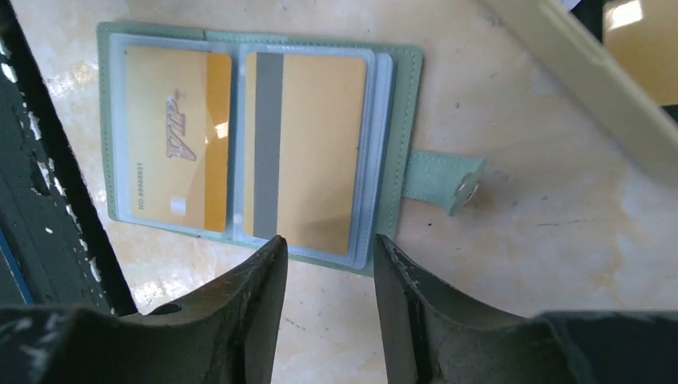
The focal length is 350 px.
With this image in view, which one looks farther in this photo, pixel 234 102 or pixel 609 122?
pixel 234 102

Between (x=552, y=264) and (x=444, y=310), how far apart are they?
0.100 m

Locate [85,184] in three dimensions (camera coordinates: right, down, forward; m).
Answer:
(-0.151, -0.006, 0.203)

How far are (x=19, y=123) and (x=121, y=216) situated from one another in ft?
0.298

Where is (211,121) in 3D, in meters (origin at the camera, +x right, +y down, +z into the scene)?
(-0.061, -0.035, 0.164)

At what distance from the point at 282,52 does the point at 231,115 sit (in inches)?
1.48

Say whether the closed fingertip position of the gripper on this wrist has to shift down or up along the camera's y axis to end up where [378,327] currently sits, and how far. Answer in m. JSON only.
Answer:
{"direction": "down", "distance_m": 0.047}

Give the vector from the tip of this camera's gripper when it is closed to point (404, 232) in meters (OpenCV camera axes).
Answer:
(0.034, -0.003, 0.011)

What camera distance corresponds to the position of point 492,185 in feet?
0.478

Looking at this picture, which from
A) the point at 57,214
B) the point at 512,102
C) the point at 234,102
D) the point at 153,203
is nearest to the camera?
the point at 512,102

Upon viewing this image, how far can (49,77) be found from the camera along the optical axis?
0.193 metres

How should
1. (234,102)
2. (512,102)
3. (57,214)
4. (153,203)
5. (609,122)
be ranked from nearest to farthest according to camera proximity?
1. (609,122)
2. (512,102)
3. (234,102)
4. (153,203)
5. (57,214)

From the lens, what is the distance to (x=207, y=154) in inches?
6.61

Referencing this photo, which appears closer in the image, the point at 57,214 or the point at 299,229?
the point at 299,229

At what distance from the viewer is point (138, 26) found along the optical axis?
17.2 cm

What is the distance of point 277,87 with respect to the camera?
15.3 cm

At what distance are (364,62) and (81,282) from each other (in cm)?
22.1

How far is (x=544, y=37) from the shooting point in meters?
0.106

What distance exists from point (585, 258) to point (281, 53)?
0.155 metres

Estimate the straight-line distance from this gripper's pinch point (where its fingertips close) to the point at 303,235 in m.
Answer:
0.022

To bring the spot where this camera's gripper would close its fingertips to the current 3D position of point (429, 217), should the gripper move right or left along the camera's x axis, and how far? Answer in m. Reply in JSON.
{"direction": "right", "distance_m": 0.045}

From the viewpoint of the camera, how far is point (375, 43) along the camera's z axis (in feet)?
0.476

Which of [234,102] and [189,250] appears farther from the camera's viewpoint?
[189,250]

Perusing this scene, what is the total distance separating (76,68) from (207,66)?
88mm

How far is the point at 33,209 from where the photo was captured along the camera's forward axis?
0.708 ft

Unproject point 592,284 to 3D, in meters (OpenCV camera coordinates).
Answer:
(0.107, 0.038, 0.144)

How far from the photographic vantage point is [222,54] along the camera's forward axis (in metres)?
0.156
